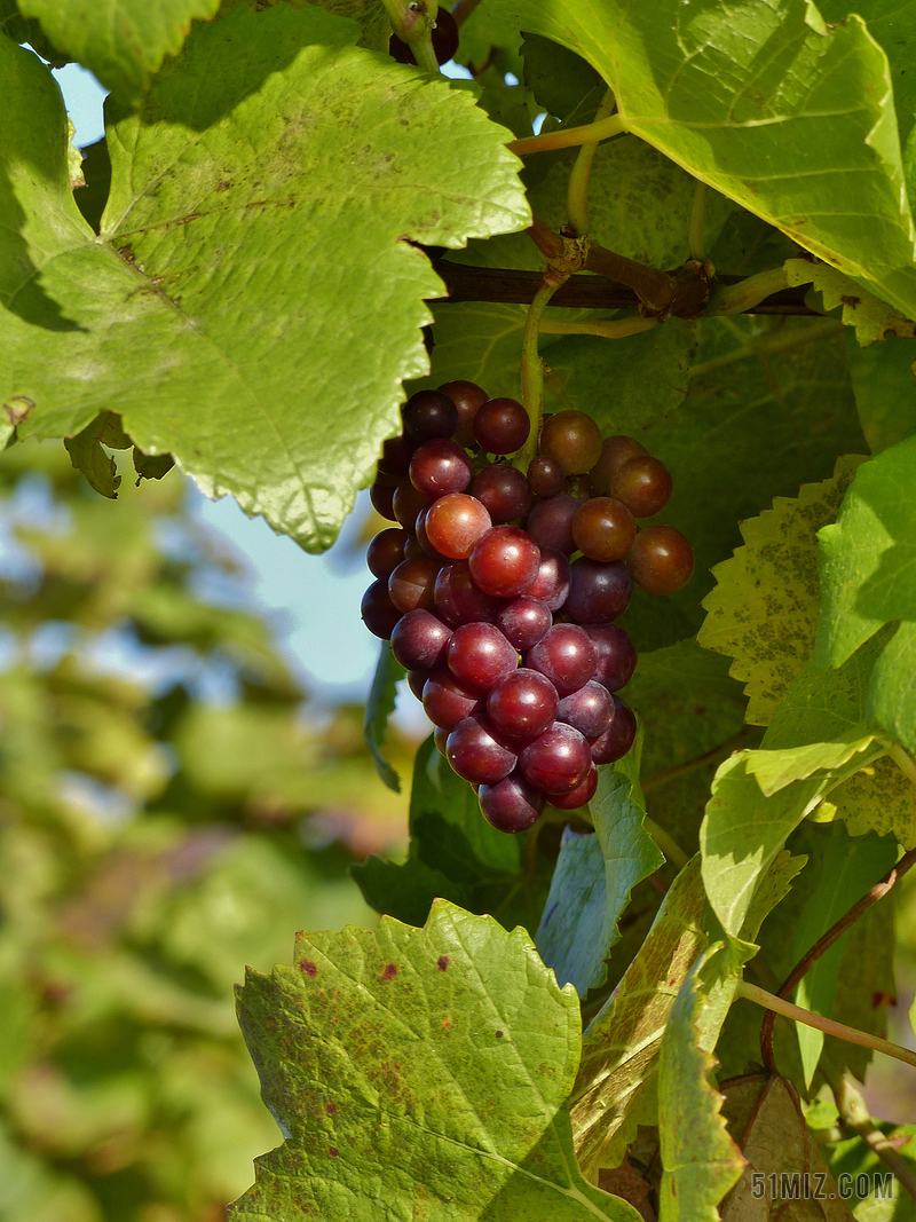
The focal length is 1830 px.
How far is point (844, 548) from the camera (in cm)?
35.9
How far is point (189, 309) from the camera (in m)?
0.362
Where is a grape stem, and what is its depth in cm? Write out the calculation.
Position in the image: (585, 172)
Opposite edges: (573, 227), (608, 89)
Span in the image = sqrt((608 - 573)^2 + (227 - 89)^2) = 142 px
True span ≈ 3.1 cm
Depth = focal length * true span / span in the image = 1830 * 3.1 / 142 = 40.0 cm
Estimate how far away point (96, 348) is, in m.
0.358
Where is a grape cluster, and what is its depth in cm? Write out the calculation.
Position in the image: (516, 590)
Opposite edges: (495, 400), (535, 821)
Span in the image = sqrt((535 - 495)^2 + (821 - 400)^2) = 423 px
True span ≈ 9.1 cm
Depth = focal length * true span / span in the image = 1830 * 9.1 / 423 = 39.4 cm
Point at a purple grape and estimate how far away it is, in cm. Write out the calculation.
Position in the image: (555, 759)
Opposite edges: (529, 781), (583, 739)
Span in the image = sqrt((583 - 529)^2 + (781 - 739)^2) = 68 px
True span ≈ 1.4 cm
Depth = focal length * true span / span in the image = 1830 * 1.4 / 68 = 37.7 cm
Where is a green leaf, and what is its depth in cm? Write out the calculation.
Position in the image: (634, 1029)
Opposite edges: (583, 1168), (697, 860)
Span in the image = sqrt((697 - 583)^2 + (1168 - 860)^2) = 328 px
True span ≈ 7.1 cm
Depth = focal length * true span / span in the image = 1830 * 7.1 / 328 = 39.6 cm
